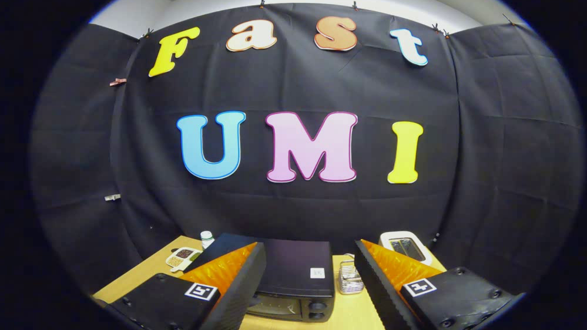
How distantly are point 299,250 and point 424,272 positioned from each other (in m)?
0.41

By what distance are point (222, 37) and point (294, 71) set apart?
0.49 m

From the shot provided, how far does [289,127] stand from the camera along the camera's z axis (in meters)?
0.79

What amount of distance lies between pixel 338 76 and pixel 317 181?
54.5 centimetres

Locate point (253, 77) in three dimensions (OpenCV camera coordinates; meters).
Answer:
(-0.187, -0.447, 0.772)

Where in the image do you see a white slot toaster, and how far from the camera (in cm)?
[406, 247], 44.1 cm

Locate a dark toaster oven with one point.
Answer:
(294, 278)

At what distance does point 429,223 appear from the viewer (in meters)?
0.81

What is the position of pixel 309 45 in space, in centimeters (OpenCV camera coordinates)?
(5.9, -64.2, 73.5)

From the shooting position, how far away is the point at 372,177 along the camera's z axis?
79.8 cm

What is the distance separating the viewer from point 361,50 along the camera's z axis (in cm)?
72.3

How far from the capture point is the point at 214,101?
0.79 metres

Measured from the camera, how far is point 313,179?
32.08 inches

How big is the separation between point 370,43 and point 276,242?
1051 millimetres

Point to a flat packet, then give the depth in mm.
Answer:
[182, 257], 589 mm

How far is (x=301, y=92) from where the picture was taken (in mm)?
771

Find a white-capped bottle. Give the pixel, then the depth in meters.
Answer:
(207, 236), 0.566 meters

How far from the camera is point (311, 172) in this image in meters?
0.81

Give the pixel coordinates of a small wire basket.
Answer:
(349, 281)
